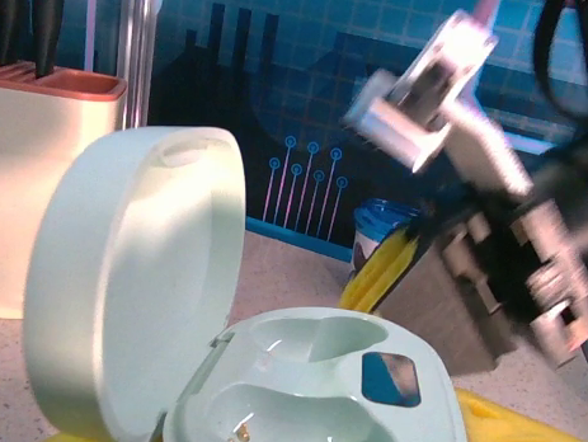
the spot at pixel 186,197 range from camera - 0.086 meters
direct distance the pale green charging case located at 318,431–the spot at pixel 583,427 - 0.477 meters
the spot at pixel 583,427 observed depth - 0.432 meters
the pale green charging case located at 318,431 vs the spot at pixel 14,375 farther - the spot at pixel 14,375
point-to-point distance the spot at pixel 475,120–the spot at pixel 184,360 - 0.151 meters
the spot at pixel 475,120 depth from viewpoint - 0.189 meters
